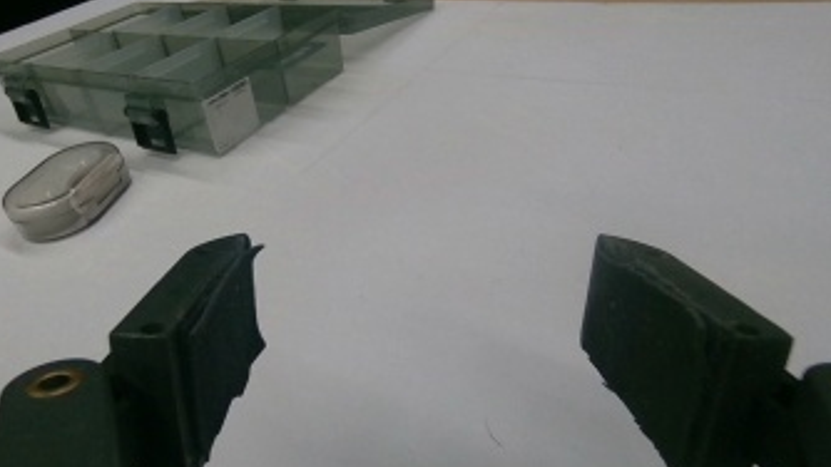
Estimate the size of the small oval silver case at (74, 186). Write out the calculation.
Real size ≈ 5.7 cm
Edges: (17, 225), (121, 156)
Size in pixels = √((121 - 17)² + (225 - 156)²) = 125 px
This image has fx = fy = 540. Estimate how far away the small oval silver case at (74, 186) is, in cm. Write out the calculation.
Depth = focal length · real size / size in pixels = 540 · 5.7 / 125 = 24.6 cm
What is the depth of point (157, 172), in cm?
28.2
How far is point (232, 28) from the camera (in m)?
0.33
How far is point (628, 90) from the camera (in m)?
0.29
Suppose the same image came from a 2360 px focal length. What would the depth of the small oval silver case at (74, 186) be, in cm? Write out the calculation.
Depth = focal length · real size / size in pixels = 2360 · 5.7 / 125 = 107.6 cm
